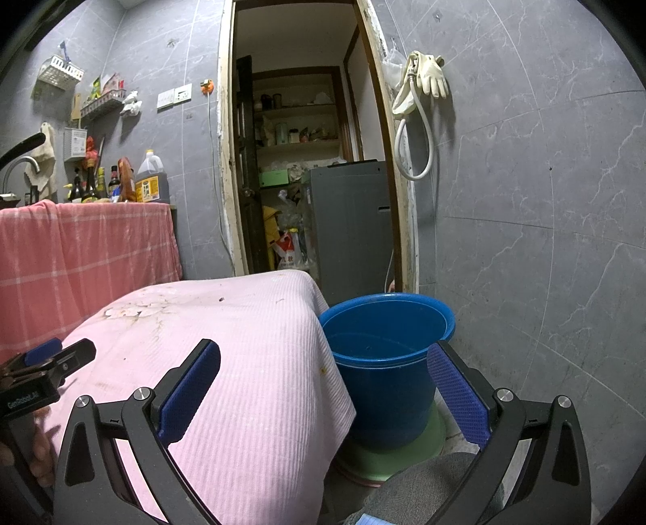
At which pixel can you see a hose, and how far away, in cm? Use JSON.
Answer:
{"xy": [430, 144], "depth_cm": 81.1}

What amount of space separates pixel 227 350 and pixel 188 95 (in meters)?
1.088

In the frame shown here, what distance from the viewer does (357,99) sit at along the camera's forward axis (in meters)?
1.723

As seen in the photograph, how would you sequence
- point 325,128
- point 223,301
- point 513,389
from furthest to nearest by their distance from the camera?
1. point 325,128
2. point 513,389
3. point 223,301

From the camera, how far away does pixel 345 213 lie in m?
1.323

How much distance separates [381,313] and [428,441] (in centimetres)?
32.9

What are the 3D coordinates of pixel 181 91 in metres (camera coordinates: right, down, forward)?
(-0.608, -0.772, 0.747)

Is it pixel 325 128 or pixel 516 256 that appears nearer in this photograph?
pixel 516 256

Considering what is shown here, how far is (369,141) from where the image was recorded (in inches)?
67.47

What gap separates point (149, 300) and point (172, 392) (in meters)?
0.470

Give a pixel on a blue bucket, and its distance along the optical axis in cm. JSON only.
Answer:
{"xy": [388, 364], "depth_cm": 32.4}

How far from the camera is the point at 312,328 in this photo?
30.3 centimetres

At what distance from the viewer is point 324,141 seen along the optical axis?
204.6 centimetres

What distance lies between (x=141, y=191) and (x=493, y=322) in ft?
4.463

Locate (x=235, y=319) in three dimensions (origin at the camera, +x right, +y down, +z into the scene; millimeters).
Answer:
(-108, 64, 301)

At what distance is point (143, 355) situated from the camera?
0.213 metres

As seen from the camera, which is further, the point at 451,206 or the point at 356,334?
the point at 451,206

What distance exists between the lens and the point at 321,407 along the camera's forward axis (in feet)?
0.828

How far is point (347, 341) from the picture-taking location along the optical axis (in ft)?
1.836
